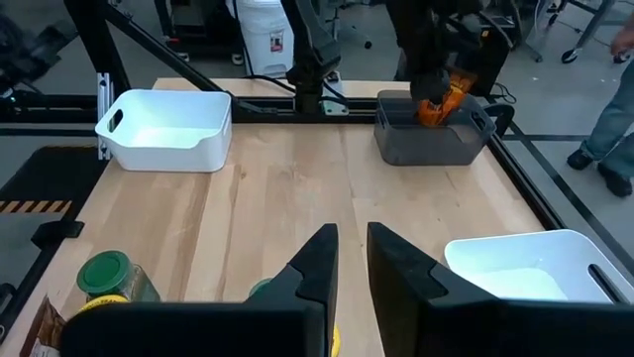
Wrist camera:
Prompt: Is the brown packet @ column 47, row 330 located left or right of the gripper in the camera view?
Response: left

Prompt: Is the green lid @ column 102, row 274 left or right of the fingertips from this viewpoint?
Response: left

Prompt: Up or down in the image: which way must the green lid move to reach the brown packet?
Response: down

